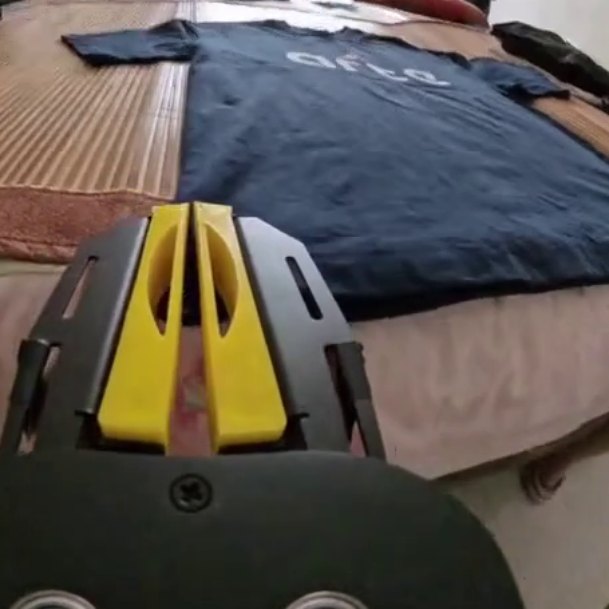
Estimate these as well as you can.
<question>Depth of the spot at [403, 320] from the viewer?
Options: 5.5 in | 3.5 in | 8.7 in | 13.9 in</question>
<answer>8.7 in</answer>
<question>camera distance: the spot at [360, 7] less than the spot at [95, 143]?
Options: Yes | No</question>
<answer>No</answer>
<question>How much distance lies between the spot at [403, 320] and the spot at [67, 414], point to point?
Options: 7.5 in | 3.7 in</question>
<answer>7.5 in</answer>
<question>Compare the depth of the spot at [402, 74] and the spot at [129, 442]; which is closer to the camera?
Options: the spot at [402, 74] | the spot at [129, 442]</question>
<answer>the spot at [129, 442]</answer>
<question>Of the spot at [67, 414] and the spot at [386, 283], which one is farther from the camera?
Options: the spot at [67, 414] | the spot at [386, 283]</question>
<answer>the spot at [386, 283]</answer>
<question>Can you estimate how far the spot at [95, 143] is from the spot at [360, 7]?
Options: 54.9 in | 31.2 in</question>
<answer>54.9 in</answer>
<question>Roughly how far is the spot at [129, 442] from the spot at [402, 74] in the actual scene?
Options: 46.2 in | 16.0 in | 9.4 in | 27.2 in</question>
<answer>27.2 in</answer>
